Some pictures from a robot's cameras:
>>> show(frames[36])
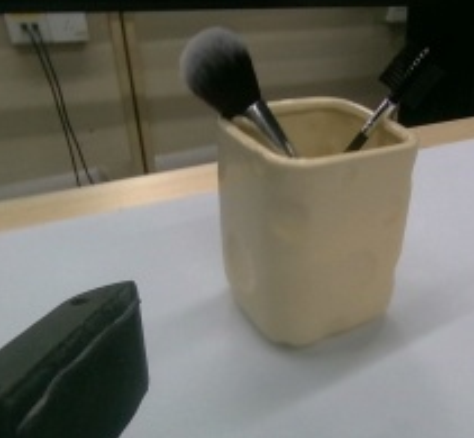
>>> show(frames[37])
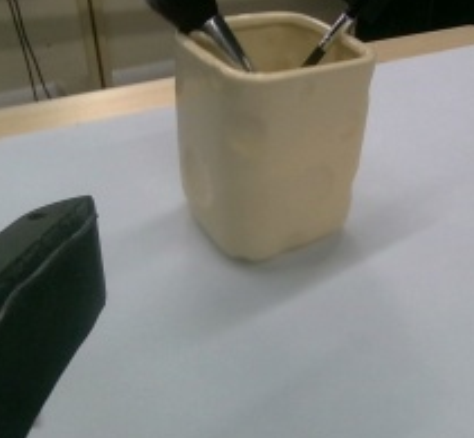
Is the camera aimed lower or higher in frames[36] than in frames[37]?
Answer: higher
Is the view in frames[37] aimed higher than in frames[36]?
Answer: no
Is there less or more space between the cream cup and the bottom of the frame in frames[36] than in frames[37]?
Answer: less
